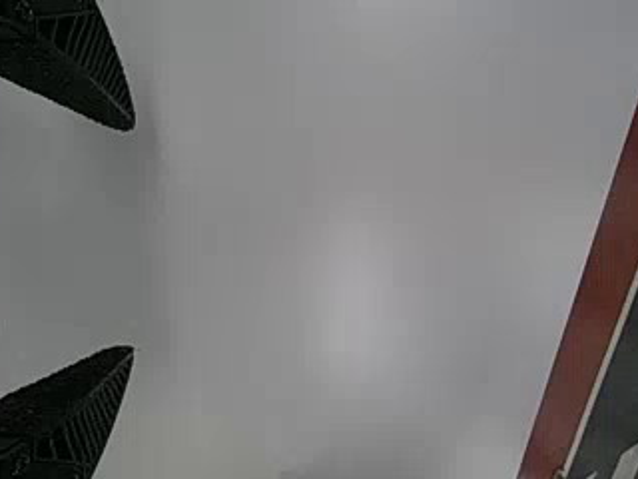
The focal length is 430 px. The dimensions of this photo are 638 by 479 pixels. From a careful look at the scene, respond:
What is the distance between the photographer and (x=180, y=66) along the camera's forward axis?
206 millimetres

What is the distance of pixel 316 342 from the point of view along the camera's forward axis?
316 millimetres

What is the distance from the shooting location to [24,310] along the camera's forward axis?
207 millimetres

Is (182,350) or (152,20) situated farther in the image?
(182,350)

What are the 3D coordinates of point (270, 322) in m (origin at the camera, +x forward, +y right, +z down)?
(0.287, -0.033, 0.055)

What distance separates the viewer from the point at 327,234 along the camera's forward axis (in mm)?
287

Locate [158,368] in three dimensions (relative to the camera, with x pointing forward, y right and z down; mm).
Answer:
(256, -96, 77)

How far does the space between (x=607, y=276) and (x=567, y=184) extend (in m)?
2.420

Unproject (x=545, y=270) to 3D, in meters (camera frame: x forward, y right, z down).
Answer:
(0.447, 0.231, 0.032)

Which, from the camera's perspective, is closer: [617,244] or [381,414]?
[381,414]

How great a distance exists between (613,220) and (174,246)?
255.1 centimetres

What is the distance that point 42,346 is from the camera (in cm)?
21.7

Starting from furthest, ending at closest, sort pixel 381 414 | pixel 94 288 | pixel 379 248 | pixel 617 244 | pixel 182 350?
pixel 617 244, pixel 381 414, pixel 379 248, pixel 182 350, pixel 94 288

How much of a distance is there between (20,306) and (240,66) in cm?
16.2

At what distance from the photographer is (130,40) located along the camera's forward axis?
19.2 centimetres

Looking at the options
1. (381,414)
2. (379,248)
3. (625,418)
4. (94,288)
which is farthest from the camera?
(625,418)

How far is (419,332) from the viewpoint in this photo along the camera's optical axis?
1.230 ft

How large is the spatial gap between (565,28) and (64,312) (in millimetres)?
400

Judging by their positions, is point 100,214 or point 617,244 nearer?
point 100,214

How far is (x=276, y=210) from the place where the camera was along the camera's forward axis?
26.1 centimetres

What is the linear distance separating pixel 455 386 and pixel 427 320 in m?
0.107

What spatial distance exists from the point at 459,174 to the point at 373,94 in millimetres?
106

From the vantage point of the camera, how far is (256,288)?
27.2 cm
